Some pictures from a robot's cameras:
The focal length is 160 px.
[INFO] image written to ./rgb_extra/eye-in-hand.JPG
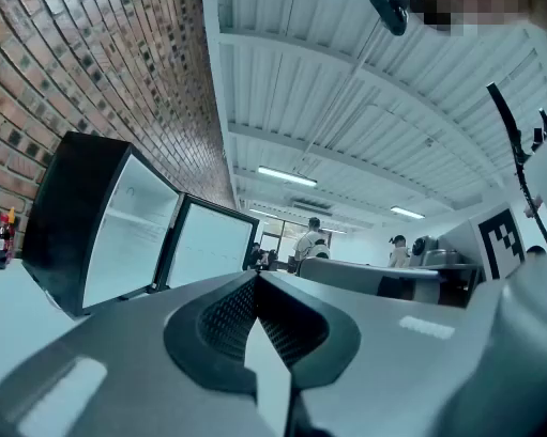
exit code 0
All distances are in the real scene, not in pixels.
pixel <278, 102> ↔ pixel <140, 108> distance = 1.8 m
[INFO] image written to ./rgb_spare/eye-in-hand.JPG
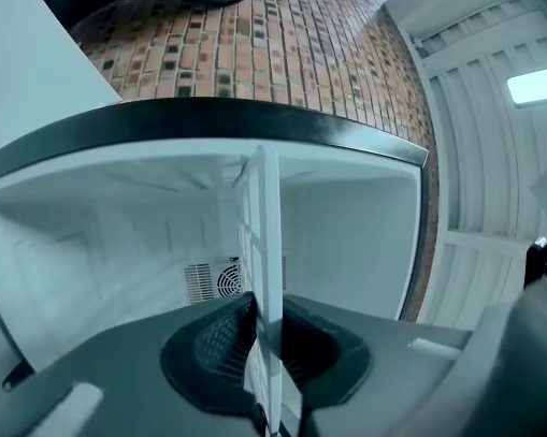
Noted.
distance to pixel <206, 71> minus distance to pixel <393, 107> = -0.3 m
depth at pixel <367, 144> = 0.1 m
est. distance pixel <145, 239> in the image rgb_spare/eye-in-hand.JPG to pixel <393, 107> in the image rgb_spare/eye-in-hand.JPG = 1.1 m
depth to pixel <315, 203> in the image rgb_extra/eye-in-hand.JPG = 4.5 m
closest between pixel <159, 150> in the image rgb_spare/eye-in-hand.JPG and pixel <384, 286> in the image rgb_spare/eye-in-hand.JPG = pixel <159, 150> in the image rgb_spare/eye-in-hand.JPG
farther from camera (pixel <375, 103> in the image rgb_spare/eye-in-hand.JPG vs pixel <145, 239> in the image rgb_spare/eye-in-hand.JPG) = pixel <375, 103> in the image rgb_spare/eye-in-hand.JPG
